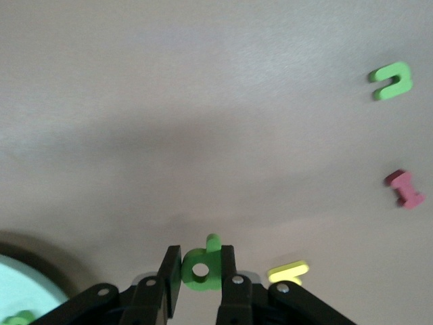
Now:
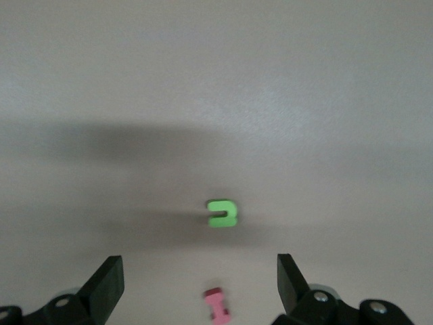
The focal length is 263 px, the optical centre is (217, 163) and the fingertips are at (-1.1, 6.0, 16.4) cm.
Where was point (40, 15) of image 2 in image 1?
out of view
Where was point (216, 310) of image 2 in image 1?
[406, 192]
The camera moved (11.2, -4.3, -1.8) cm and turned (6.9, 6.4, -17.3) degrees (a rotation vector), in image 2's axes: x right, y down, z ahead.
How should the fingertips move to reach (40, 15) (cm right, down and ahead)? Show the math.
In image 1: out of view, so can't triangulate
Estimated depth ≈ 20.4 cm
Right of the camera ≈ -14.0 cm
Down from the camera ≈ -11.7 cm
From the fingertips = (right, down, depth) − fingertips = (-14.0, -11.7, 20.4) − (-1.1, 6.0, 16.4) = (-12.9, -17.7, 4.0) cm
Would the fingertips close on that exact spot? no
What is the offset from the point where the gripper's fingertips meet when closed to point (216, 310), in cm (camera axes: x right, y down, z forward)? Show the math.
In image 1: (406, 192)
Lens distortion: small
Without the rotation = (406, 192) rotated by (-6.9, -6.4, 17.3) degrees = (349, 270)
Parallax in x = 349 − 216 = 133 px
Pixels from centre = 349 − 217 = 132 px
Depth = (focal length × move right − pixels from centre × move ahead) ÷ parallax = (263 × 11.2 − 132 × (-1.8)) ÷ 133 = (2945.6 − (-237.6)) ÷ 133 = 3183.2 ÷ 133 = 23.9 cm
Right of the camera = (x − centre x) × depth ÷ focal length = (216 − 217) × 23.9 ÷ 263 = -0.1 cm
Down from the camera = (y − centre y) × depth ÷ focal length = (310 − 163) × 23.9 ÷ 263 = 13.4 cm
From the fingertips = (right, down, depth) − fingertips = (-0.1, 13.4, 23.9) − (-1.1, 6.0, 16.4) = (1.0, 7.4, 7.5) cm
Would the fingertips close on that exact spot? no
